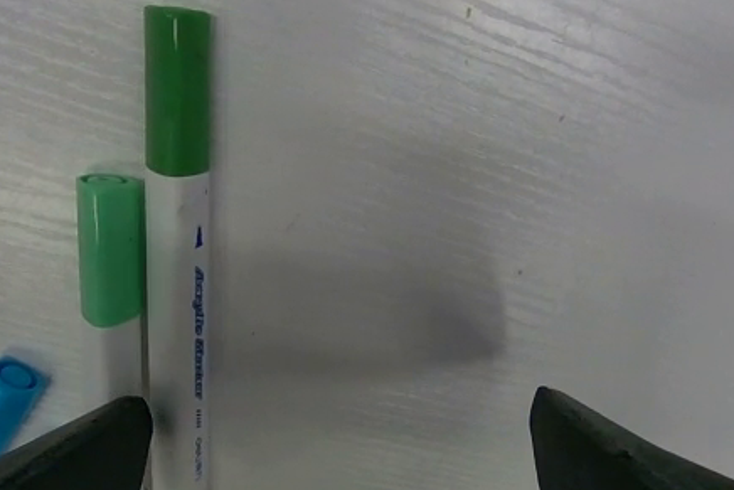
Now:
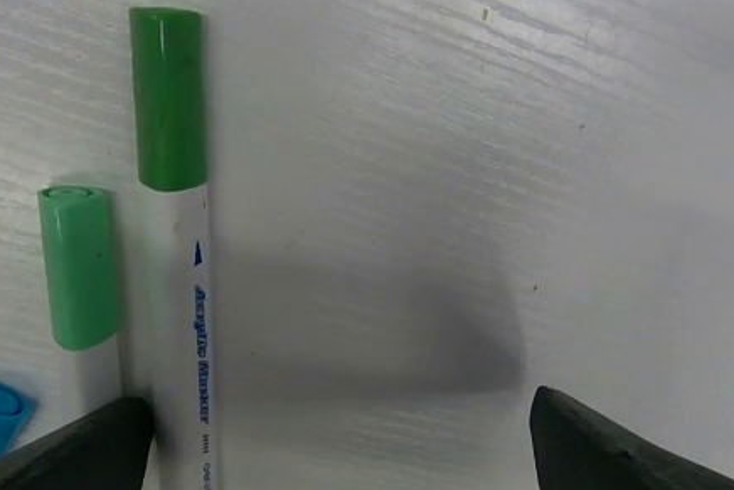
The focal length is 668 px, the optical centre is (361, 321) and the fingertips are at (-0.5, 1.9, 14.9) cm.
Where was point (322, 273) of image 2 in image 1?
[315, 257]
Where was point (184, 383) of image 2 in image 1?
[181, 359]
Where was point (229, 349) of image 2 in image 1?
[228, 328]
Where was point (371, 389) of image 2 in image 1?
[362, 369]
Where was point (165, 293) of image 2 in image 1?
[167, 274]
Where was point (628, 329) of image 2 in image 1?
[612, 313]
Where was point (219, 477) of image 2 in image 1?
[210, 451]
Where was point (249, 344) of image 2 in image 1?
[248, 324]
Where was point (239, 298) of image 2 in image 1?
[239, 280]
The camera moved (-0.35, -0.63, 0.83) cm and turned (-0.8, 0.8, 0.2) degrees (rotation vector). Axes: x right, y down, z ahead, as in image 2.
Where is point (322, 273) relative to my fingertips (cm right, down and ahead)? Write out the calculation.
Same point in image 1: (315, 257)
Lens distortion: small
Without the rotation = (315, 257) rotated by (0.8, -0.8, -0.2) degrees = (305, 248)
Parallax in y = 248 - 273 = -25 px
Pixels from centre = 248 - 321 = -73 px
Depth = (focal length * move down - pixels from centre * move ahead) / parallax = (668 * (-0.63) - (-73) * 0.83) / (-25) = (-420.84 - (-60.59)) / (-25) = -360.25 / (-25) = 14.4 cm
Right of the camera = (x - centre x) * depth / focal length = (322 - 361) * 14.4 / 668 = -0.8 cm
Down from the camera = (y - centre y) * depth / focal length = (273 - 321) * 14.4 / 668 = -1.0 cm
From the fingertips = (right, down, depth) - fingertips = (-0.8, -1.0, 14.4) - (-0.5, 1.9, 14.9) = (-0.3, -2.9, -0.5) cm
Is that point where the fingertips would close? no
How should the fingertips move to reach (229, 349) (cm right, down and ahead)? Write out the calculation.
Same point in image 1: (228, 328)
Lens distortion: small
Without the rotation = (228, 328) rotated by (0.8, -0.8, -0.2) degrees = (218, 319)
Parallax in y = 319 - 349 = -30 px
Pixels from centre = 319 - 321 = -2 px
Depth = (focal length * move down - pixels from centre * move ahead) / parallax = (668 * (-0.63) - (-2) * 0.83) / (-30) = (-420.84 - (-1.66)) / (-30) = -419.18 / (-30) = 14.0 cm
Right of the camera = (x - centre x) * depth / focal length = (229 - 361) * 14.0 / 668 = -2.8 cm
Down from the camera = (y - centre y) * depth / focal length = (349 - 321) * 14.0 / 668 = 0.6 cm
From the fingertips = (right, down, depth) - fingertips = (-2.8, 0.6, 14.0) - (-0.5, 1.9, 14.9) = (-2.3, -1.3, -0.9) cm
Is that point where the fingertips would close? maybe
